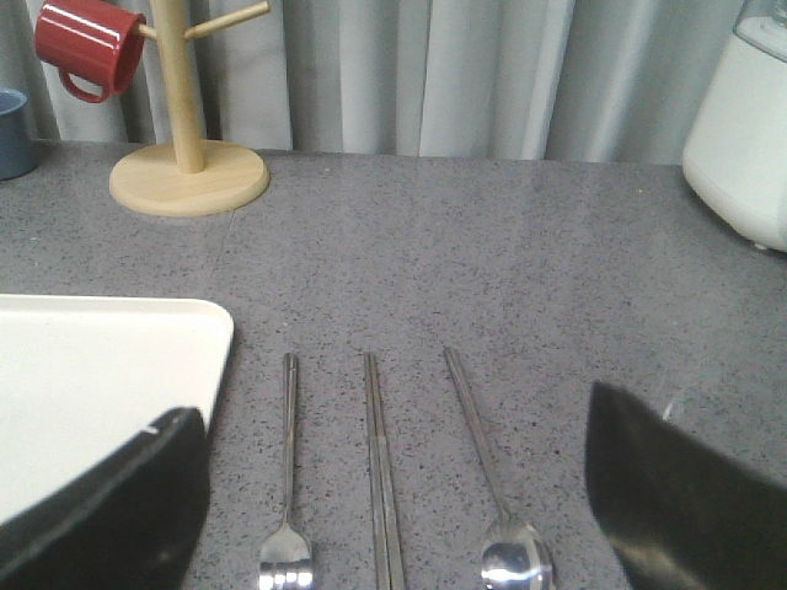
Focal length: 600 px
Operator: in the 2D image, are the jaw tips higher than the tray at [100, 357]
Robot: no
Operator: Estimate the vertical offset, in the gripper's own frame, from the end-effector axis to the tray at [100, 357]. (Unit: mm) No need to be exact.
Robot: down: 117
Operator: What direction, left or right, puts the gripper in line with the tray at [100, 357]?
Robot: left
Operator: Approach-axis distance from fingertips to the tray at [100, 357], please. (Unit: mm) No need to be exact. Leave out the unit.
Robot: 258
